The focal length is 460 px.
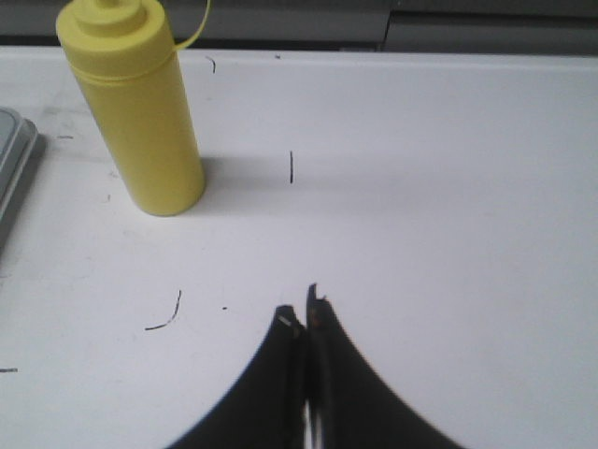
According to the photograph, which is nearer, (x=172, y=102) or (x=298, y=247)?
(x=172, y=102)

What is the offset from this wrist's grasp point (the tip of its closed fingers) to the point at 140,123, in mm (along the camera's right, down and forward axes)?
(-100, -88, 171)

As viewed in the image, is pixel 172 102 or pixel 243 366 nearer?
pixel 172 102

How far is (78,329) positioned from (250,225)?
0.145 m

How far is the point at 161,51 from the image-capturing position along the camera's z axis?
0.261 meters

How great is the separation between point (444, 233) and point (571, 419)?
153 mm

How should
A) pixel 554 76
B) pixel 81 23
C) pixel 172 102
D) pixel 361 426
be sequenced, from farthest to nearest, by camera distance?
pixel 554 76 → pixel 172 102 → pixel 81 23 → pixel 361 426

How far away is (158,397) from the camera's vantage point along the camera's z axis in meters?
0.302

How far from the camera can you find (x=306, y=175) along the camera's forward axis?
16.15 inches

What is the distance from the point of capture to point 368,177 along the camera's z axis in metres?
0.412

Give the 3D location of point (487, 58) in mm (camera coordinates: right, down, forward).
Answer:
(209, -170, 508)

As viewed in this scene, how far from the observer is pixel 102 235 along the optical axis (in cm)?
36.8

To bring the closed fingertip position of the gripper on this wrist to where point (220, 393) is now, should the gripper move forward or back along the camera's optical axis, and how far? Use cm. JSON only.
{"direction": "forward", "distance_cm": 18.8}

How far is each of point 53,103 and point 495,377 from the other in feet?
1.471

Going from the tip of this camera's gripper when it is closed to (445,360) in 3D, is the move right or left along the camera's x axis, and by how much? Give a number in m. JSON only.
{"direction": "right", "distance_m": 0.100}

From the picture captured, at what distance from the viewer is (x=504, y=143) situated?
1.442 ft

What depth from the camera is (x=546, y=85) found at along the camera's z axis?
48.8cm

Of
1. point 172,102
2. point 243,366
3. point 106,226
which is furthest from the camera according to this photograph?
point 106,226

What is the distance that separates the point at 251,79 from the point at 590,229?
0.340 meters

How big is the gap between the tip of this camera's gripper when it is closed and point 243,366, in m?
0.214

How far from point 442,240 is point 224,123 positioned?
0.227 metres

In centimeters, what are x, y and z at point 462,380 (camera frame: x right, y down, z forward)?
(11.2, 11.2, 31.3)

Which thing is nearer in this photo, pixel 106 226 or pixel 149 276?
pixel 149 276

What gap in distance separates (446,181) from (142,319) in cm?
27.7

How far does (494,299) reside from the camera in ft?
1.139

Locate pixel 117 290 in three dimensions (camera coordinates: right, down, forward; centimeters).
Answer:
(-13.2, 5.7, 34.3)

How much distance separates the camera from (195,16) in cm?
47.5
